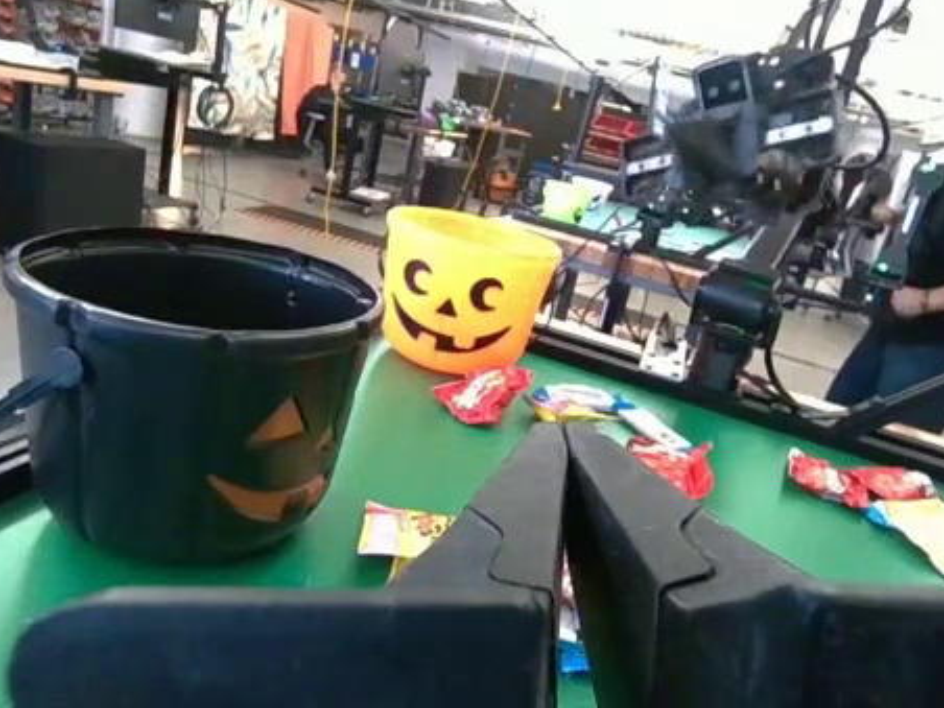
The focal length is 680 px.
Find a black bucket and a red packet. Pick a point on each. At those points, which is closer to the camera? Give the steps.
Black bucket: at (197, 333), depth ≈ 26.6 cm
Red packet: at (475, 395), depth ≈ 57.8 cm
Comparison: 26.6 < 57.8
Closer: black bucket
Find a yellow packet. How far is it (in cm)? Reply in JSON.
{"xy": [934, 527], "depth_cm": 56.0}
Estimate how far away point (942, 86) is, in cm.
431.2
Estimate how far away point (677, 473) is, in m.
0.54
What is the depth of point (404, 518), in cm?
40.6
